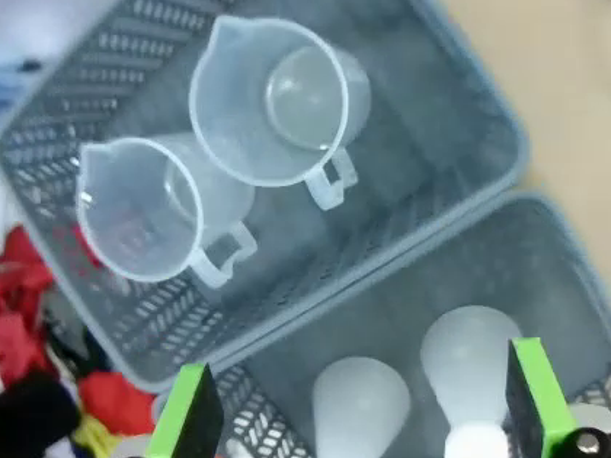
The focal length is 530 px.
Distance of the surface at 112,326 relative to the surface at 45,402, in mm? 1142mm
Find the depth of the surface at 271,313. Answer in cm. 33.0cm
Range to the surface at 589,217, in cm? 36.9cm
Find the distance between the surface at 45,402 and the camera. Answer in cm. 126.6cm
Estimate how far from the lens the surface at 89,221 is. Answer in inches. 13.6in
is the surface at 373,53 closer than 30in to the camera yes
